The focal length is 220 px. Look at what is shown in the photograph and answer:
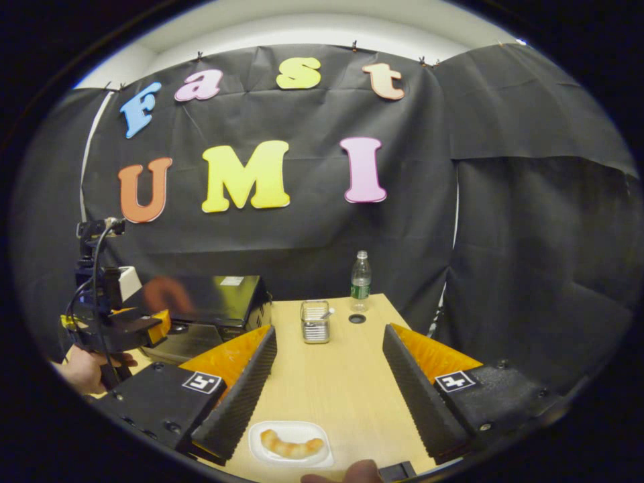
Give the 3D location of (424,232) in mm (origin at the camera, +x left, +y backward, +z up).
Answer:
(-468, -899, 49)

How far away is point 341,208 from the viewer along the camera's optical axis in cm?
82.8

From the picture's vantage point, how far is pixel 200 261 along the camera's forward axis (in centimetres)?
77.0

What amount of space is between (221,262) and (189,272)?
166 mm

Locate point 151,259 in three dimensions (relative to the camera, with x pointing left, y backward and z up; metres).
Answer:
(0.726, -0.692, -0.079)

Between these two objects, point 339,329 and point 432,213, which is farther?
point 432,213

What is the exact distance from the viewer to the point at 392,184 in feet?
2.78

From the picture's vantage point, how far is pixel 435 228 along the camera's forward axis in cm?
90.7

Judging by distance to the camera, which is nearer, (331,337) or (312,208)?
(331,337)

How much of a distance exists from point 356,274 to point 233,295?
1.257 ft

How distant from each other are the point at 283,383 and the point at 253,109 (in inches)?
41.04

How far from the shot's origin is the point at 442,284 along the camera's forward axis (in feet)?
3.23

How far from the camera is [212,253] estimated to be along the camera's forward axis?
30.52 inches

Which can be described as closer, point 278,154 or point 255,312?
point 255,312

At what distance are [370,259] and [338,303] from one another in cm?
27.7

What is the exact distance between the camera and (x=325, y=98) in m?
0.74

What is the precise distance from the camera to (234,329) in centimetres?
31.7
